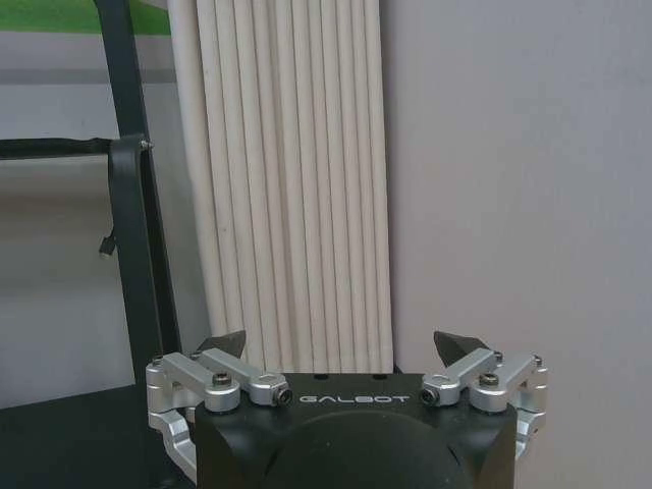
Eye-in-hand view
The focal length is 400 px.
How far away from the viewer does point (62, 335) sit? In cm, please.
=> It's about 82.6 cm away.
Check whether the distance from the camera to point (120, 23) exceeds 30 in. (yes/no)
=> No
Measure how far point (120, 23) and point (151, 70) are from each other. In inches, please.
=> roughly 6.1 in
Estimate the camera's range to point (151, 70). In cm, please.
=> Estimated at 75.5 cm.
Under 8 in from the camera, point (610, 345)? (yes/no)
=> No
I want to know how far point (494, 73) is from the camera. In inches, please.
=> 20.4 in, roughly.
